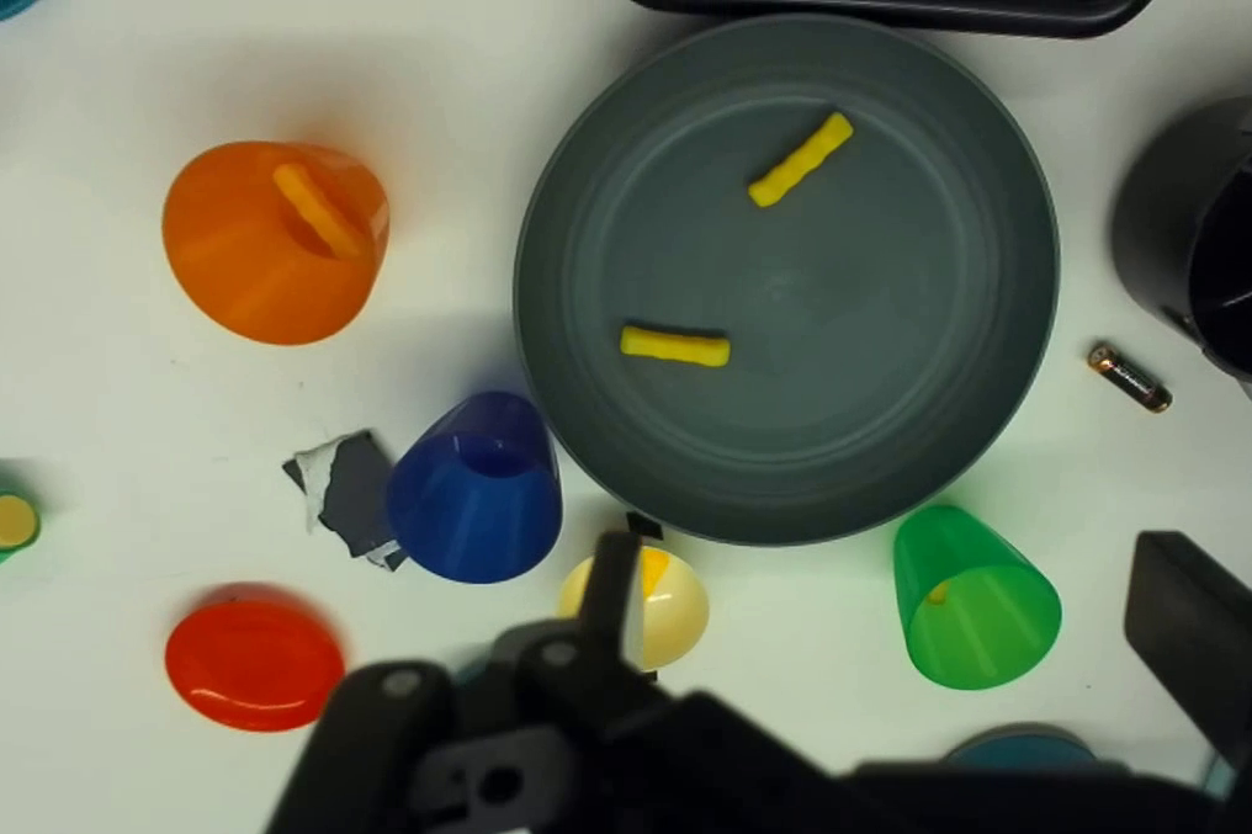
Were the dark blue cup at pixel (475, 478) swapped with the green cup at pixel (979, 601), would the dark blue cup at pixel (475, 478) move toward the right side of the frame?

yes

Picture this frame reflected across its horizontal center line. On which side of the orange cup at pixel (277, 207), left or right, does the dark blue cup at pixel (475, 478) land?

right

Suppose someone pokes the orange cup at pixel (277, 207) so it slides right in the picture; does it go away from the centre or toward the centre of the frame?

toward the centre

Does moving the green cup at pixel (979, 601) to the image centre require decreasing its x-coordinate?

yes

If the robot must leave behind whichever item appears nearer the top of the photo, which of the dark blue cup at pixel (475, 478) or the orange cup at pixel (277, 207) does it take?

the dark blue cup

If the photo is rotated 90 degrees clockwise, which ends up farther right: the green cup at pixel (979, 601) or the orange cup at pixel (277, 207)?

the orange cup

